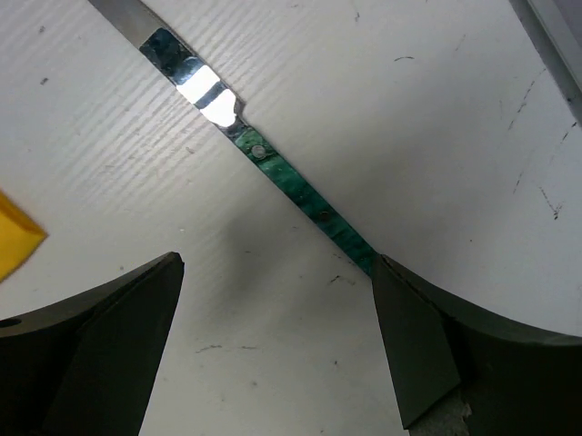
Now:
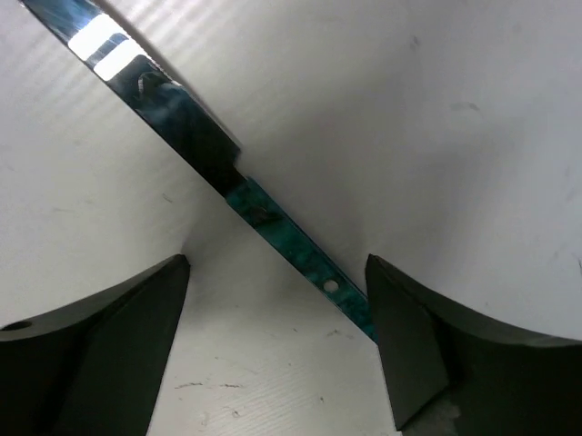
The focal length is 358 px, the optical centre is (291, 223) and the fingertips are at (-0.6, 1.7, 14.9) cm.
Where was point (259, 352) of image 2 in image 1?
[271, 303]
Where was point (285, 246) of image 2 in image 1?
[281, 180]
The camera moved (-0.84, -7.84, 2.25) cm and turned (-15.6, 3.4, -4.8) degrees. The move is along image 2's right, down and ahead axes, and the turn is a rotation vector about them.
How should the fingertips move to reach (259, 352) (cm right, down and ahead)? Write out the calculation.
In image 1: (271, 303)
Lens distortion: small
Without the rotation = (271, 303) rotated by (15.6, -3.4, 4.8) degrees = (248, 202)
Disparity in y = 202 - 352 = -150 px
Pixels from centre = 202 - 223 = -21 px
Depth = (focal length * move down - pixels from centre * move ahead) / disparity = (358 * (-7.84) - (-21) * 2.25) / (-150) = (-2806.72 - (-47.25)) / (-150) = -2759.47 / (-150) = 18.4 cm
Right of the camera = (x - centre x) * depth / focal length = (259 - 291) * 18.4 / 358 = -1.6 cm
Down from the camera = (y - centre y) * depth / focal length = (352 - 223) * 18.4 / 358 = 6.6 cm
From the fingertips = (right, down, depth) - fingertips = (-1.6, 6.6, 18.4) - (-0.6, 1.7, 14.9) = (-1.0, 4.9, 3.5) cm
Between the fingers? no
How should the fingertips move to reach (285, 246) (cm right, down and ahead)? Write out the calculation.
In image 1: (281, 180)
Lens distortion: small
Without the rotation = (281, 180) rotated by (15.6, -3.4, 4.8) degrees = (266, 73)
Disparity in y = 73 - 246 = -173 px
Pixels from centre = 73 - 223 = -150 px
Depth = (focal length * move down - pixels from centre * move ahead) / disparity = (358 * (-7.84) - (-150) * 2.25) / (-173) = (-2806.72 - (-337.5)) / (-173) = -2469.22 / (-173) = 14.3 cm
Right of the camera = (x - centre x) * depth / focal length = (285 - 291) * 14.3 / 358 = -0.2 cm
Down from the camera = (y - centre y) * depth / focal length = (246 - 223) * 14.3 / 358 = 0.9 cm
From the fingertips = (right, down, depth) - fingertips = (-0.2, 0.9, 14.3) - (-0.6, 1.7, 14.9) = (0.4, -0.8, -0.6) cm
Between the fingers? yes
